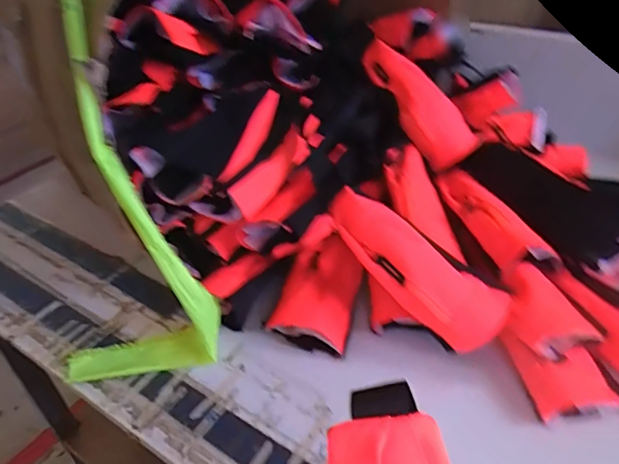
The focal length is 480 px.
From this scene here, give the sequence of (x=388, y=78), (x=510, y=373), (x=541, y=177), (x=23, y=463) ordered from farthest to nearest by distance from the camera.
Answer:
1. (x=23, y=463)
2. (x=388, y=78)
3. (x=541, y=177)
4. (x=510, y=373)

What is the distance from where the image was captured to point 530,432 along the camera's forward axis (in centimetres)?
49.1

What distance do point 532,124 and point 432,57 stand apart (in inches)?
8.30

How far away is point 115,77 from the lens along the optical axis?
1.998 feet

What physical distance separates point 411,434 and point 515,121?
0.58 meters

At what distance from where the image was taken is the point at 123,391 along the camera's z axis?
0.54 m

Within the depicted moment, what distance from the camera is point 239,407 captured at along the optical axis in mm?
522

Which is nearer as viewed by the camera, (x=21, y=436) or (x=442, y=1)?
(x=442, y=1)

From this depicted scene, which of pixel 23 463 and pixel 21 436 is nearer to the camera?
pixel 23 463

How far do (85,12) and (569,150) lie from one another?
0.67 metres

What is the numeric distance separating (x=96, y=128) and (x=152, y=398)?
0.30 m

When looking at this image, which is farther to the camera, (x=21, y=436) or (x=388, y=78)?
(x=21, y=436)

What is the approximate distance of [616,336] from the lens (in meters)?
0.53

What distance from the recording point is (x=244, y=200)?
1.881ft

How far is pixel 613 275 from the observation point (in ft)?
1.87

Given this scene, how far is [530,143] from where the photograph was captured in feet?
2.36

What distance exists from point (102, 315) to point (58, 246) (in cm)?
21.2

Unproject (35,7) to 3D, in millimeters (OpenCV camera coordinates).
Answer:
(-334, -274, 581)

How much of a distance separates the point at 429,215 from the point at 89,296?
0.48 m

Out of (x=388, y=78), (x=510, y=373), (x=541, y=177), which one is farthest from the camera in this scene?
(x=388, y=78)

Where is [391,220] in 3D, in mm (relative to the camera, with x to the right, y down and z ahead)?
(90, -12, 520)

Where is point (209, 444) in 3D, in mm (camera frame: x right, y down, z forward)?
(-104, 222, 498)

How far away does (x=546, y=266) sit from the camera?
584 mm
